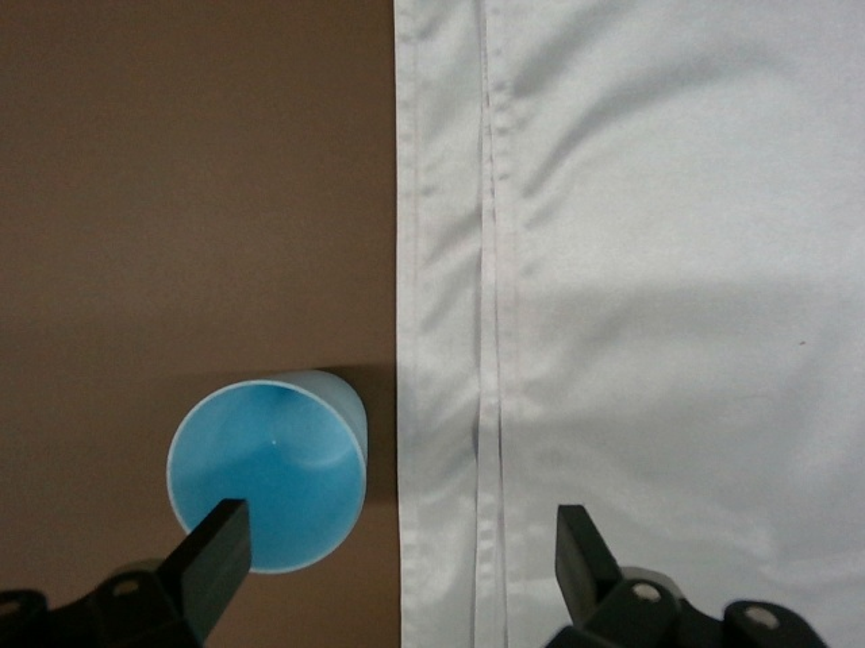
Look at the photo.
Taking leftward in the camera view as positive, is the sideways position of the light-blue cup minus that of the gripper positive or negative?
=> positive
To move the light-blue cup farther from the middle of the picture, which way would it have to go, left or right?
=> left
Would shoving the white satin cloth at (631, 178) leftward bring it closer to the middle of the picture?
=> yes
